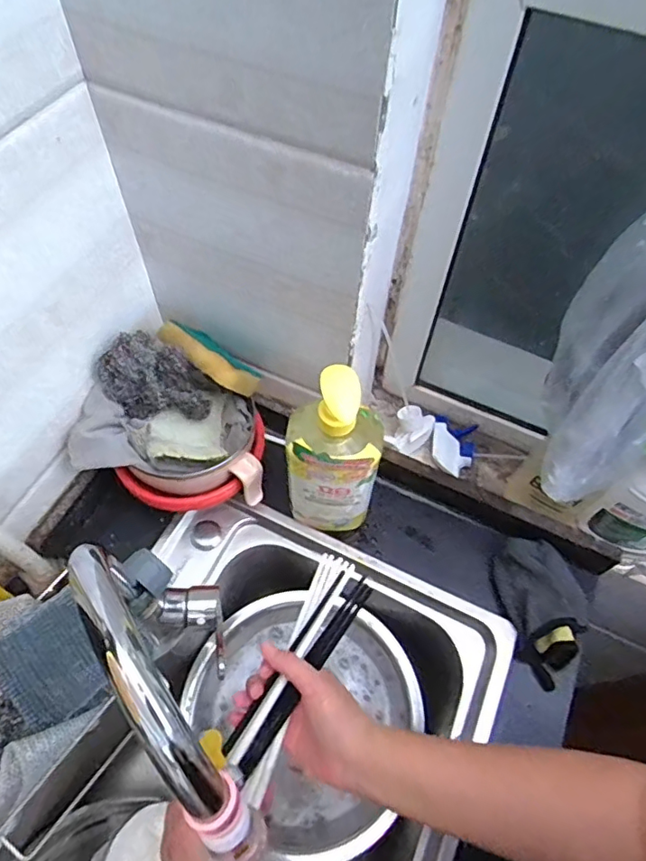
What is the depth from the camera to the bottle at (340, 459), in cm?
56.4
